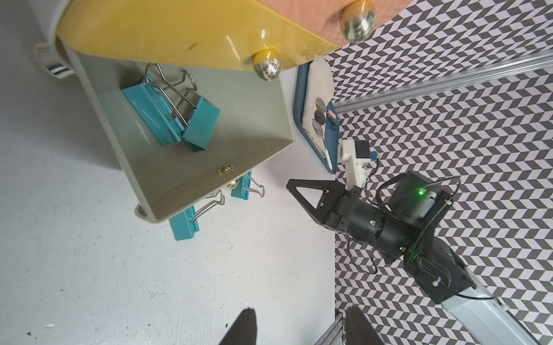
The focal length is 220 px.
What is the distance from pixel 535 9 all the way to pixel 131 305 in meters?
0.89

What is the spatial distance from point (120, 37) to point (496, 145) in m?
0.89

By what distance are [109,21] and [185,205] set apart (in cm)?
10.3

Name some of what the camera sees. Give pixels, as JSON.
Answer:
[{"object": "pulled-out grey-green bottom drawer", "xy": [195, 179]}]

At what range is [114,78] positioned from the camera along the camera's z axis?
20.2 cm

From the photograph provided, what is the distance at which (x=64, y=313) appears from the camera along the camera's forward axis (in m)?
0.17

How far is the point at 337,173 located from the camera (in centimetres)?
84.7

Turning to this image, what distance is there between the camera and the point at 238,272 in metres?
0.34

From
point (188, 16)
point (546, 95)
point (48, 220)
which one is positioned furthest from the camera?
point (546, 95)

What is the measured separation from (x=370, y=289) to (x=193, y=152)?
749mm

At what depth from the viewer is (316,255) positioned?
1.994 ft

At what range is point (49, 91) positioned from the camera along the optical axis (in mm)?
180

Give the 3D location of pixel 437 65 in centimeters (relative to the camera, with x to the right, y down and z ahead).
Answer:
(48.4, -29.9, 65.3)

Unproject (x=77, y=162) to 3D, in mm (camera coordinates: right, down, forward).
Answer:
(-163, -7, 189)

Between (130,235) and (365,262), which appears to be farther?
(365,262)

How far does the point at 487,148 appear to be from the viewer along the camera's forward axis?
0.63 meters

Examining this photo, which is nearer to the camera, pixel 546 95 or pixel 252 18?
pixel 252 18

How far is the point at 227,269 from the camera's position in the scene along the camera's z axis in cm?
32.0
